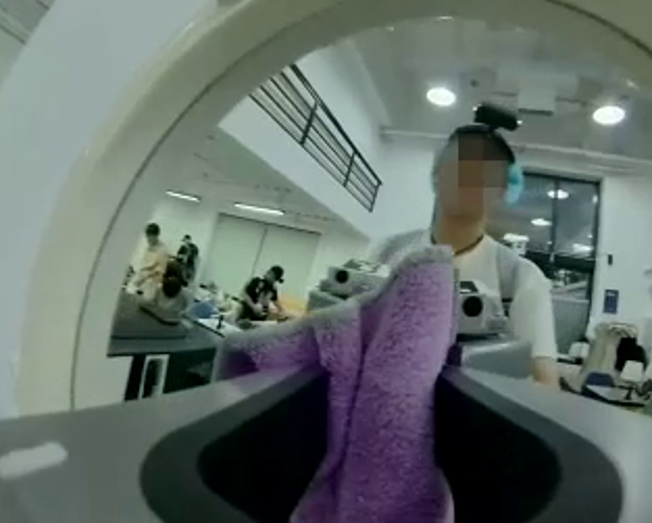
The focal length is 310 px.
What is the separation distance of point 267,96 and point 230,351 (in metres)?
3.827

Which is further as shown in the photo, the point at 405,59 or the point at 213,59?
the point at 405,59

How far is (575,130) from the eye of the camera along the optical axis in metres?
4.125

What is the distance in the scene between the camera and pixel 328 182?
4.859 m

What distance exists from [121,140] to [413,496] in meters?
0.269

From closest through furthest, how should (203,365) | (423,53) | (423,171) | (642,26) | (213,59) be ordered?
(642,26)
(213,59)
(203,365)
(423,53)
(423,171)

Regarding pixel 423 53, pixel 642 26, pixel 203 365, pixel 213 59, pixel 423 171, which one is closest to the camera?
pixel 642 26

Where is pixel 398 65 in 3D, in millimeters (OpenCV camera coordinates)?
(1093, -3139, 4360)

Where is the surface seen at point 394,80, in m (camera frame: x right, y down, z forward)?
(1.101, -3.087, 4.727)

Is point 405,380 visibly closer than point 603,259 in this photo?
Yes

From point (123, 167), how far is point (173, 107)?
61 mm

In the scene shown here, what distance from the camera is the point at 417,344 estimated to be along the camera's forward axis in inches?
3.69

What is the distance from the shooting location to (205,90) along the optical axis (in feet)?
0.702

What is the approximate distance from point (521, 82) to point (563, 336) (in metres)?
4.682

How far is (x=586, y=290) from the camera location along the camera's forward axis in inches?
188.67

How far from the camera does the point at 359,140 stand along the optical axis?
17.523 feet

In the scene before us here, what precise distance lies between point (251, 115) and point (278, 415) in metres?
3.624

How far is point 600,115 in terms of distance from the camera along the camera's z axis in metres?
3.556

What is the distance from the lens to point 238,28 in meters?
0.183

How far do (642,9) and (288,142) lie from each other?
407.6cm

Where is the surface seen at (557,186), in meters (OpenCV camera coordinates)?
(4.587, -1.416, 5.111)

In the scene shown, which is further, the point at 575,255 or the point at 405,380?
the point at 575,255

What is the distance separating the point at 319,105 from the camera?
416.4 cm
